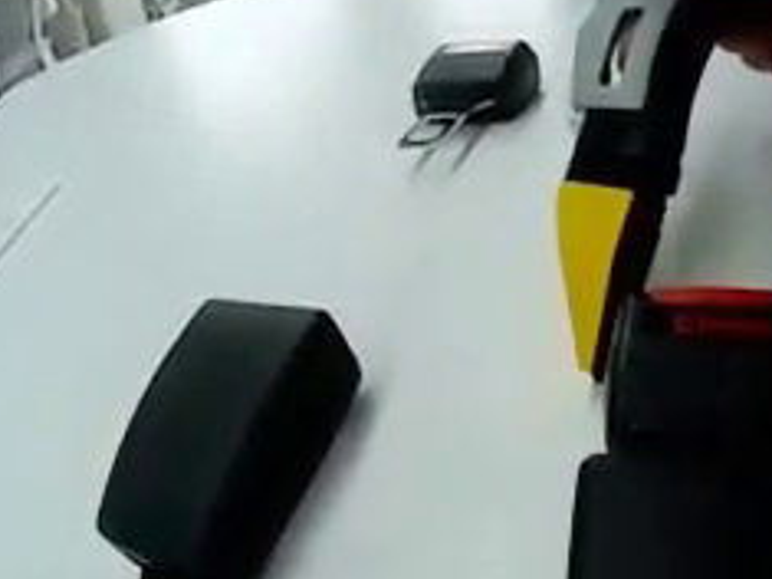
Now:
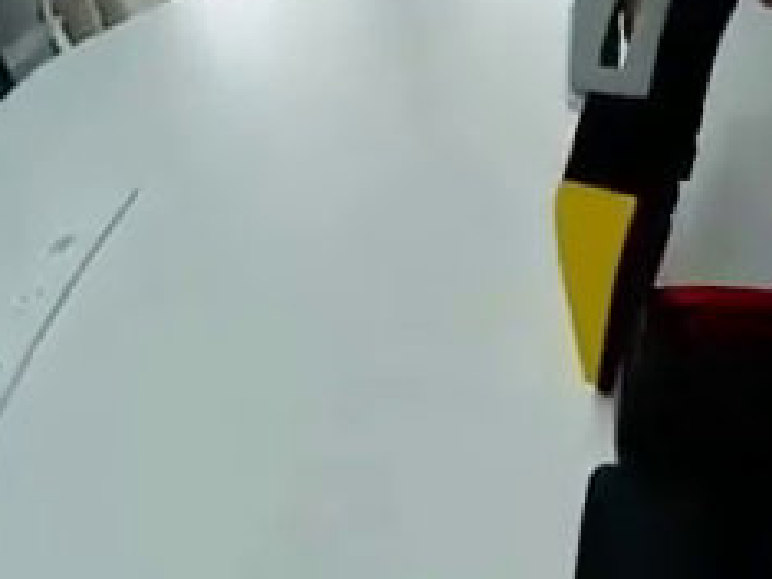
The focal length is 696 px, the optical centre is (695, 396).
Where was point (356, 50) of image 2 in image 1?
[242, 67]
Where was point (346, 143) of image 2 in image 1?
[207, 133]
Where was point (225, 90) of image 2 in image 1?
[145, 99]
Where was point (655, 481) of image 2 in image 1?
moved
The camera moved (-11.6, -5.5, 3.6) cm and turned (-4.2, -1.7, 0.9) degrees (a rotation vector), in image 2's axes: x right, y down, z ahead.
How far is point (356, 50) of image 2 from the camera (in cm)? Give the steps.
Match in image 1: (242, 67)
Lens distortion: too large to triangulate
Estimated depth ≈ 32.4 cm
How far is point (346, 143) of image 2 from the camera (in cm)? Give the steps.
Match in image 1: (207, 133)
Lens distortion: too large to triangulate
Estimated depth ≈ 25.9 cm
